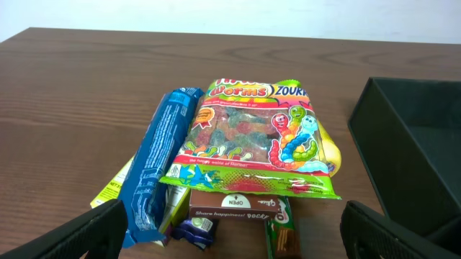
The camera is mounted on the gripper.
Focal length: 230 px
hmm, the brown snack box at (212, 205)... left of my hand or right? Left.
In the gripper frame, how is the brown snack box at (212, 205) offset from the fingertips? Left 16 millimeters; down 68 millimeters; forward 74 millimeters.
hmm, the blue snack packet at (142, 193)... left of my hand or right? Left.
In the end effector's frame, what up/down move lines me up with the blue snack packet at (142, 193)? Down 53 millimeters.
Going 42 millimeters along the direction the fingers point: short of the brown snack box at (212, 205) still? Yes.
